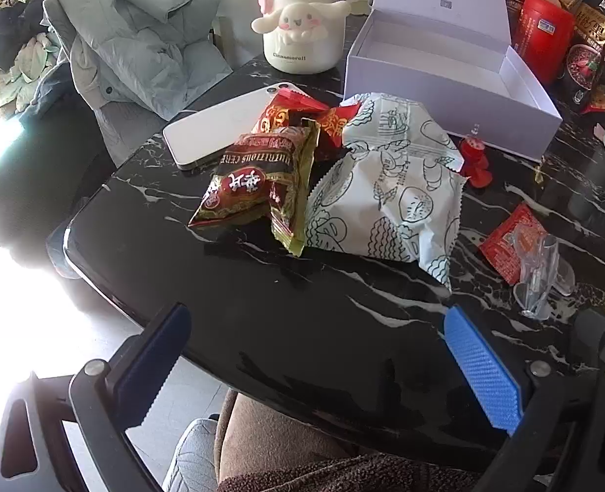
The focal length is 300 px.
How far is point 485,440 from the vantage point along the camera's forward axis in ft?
0.406

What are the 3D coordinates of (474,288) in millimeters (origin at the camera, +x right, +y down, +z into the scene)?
(112, 30, 175)

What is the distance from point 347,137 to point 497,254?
134 mm

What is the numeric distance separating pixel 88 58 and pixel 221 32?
19.32 inches

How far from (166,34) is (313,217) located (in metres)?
0.798

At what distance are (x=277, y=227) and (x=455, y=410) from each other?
0.481 feet

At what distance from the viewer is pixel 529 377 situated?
6.0cm

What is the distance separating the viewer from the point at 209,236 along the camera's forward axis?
20.1cm

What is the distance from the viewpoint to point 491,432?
4.95 inches

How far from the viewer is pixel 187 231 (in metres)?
0.204

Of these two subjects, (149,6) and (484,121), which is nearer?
(484,121)

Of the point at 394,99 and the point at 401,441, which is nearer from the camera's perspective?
the point at 401,441

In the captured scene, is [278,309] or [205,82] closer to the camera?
[278,309]

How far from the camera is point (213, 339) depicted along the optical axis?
6.53 inches

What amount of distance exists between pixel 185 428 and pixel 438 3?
1.185 m

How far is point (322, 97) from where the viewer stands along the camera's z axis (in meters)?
0.290

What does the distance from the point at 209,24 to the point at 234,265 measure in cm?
91.0

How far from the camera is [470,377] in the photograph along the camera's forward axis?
0.085 metres

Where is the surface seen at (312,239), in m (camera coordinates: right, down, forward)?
(0.006, -0.004, 0.173)

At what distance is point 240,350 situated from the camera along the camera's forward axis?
0.162 metres

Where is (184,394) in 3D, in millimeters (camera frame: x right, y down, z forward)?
(-371, 474, 821)

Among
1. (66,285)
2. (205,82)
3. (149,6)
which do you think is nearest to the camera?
(149,6)

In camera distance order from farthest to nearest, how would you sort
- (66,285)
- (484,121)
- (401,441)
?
(66,285), (484,121), (401,441)
